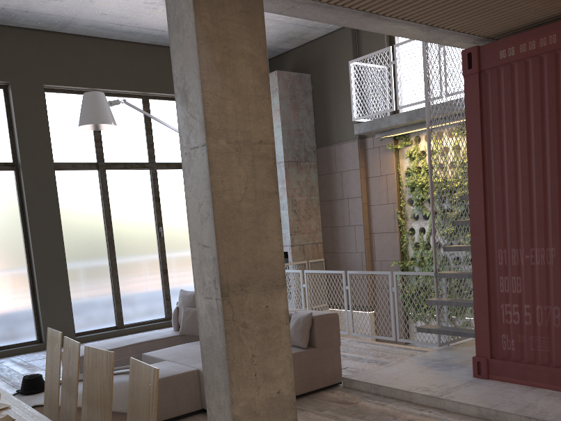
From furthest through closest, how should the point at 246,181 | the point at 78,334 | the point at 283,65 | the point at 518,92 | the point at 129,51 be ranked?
the point at 283,65 → the point at 129,51 → the point at 78,334 → the point at 518,92 → the point at 246,181

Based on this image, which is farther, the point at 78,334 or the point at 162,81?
the point at 162,81

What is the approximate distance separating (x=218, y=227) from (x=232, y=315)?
56cm

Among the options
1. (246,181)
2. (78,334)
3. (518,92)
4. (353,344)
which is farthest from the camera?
(78,334)

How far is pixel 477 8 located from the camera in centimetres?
488

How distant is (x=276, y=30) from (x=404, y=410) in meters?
7.93

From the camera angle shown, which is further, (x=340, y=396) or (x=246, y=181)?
(x=340, y=396)

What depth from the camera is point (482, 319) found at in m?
5.71

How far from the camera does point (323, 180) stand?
39.2ft

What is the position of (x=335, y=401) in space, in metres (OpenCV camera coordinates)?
(0.53, 1.84, 5.70)

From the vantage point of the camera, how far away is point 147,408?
2573 mm

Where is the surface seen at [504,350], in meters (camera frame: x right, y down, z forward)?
(2.11, 1.30, 5.55)

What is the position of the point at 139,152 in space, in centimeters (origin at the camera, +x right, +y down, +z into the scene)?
(-256, -104, 1148)

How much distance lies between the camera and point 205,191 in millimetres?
3893

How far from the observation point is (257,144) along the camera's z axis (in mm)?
4081

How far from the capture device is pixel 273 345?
4040 millimetres

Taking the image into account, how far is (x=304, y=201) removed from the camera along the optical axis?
11834mm

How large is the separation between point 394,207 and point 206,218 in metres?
7.20

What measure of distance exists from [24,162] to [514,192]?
7.70 metres

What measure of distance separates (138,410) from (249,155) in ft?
6.24

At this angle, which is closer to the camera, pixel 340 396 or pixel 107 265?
pixel 340 396

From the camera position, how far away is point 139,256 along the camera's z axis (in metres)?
11.3

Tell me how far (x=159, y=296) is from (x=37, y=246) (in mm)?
2416
